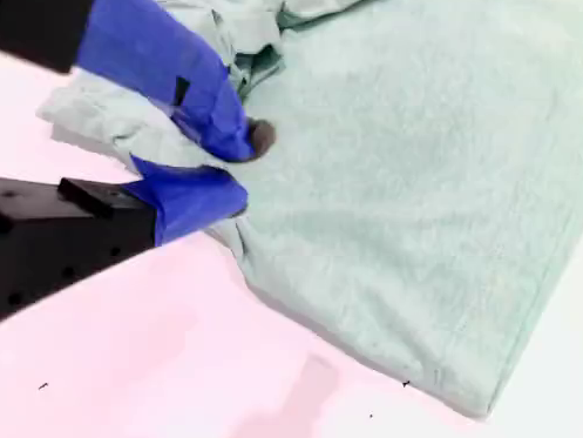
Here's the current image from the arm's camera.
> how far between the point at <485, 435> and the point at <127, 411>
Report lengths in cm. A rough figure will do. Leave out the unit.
13
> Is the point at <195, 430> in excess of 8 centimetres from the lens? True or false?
true
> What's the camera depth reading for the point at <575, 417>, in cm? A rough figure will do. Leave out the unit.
14
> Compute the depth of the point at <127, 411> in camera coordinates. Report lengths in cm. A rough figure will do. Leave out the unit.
20
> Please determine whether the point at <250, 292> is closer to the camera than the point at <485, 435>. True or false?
false
